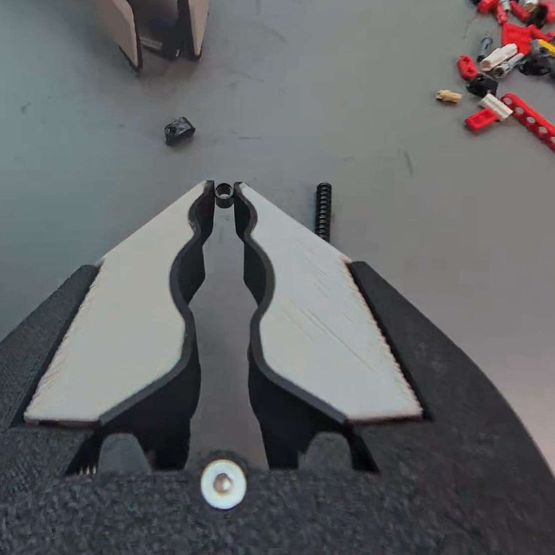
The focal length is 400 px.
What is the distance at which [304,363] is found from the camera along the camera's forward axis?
0.249 feet

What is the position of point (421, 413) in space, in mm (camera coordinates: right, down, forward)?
(22, 21, 71)

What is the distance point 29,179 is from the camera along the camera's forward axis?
0.555ft

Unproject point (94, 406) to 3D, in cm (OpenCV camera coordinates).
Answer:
(-3.0, 2.0, 6.5)

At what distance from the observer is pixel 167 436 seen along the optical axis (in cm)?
15.7

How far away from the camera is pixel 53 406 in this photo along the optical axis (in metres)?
0.064

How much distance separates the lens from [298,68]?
216 millimetres

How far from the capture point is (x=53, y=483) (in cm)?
5.2

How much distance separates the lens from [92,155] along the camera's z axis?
0.179 meters

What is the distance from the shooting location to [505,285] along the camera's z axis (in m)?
0.205

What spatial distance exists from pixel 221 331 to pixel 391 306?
0.097 m

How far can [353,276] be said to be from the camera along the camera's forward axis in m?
0.096

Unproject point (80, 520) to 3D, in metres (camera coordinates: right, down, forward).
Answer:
(-0.024, 0.029, 0.050)
